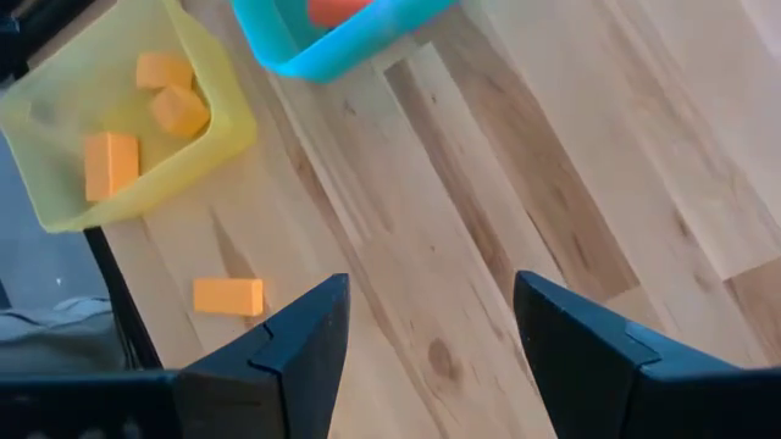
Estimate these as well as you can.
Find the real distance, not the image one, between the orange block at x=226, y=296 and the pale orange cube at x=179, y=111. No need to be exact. 16 centimetres
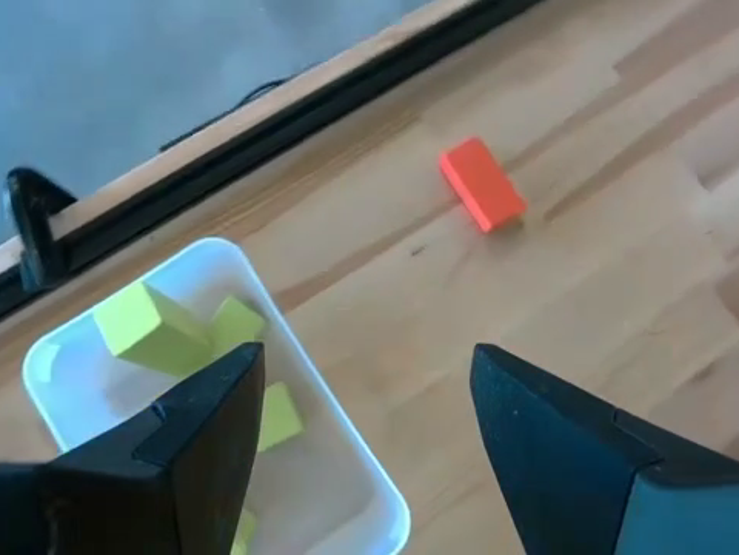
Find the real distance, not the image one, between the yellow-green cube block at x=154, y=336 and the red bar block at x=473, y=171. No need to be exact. 23 centimetres
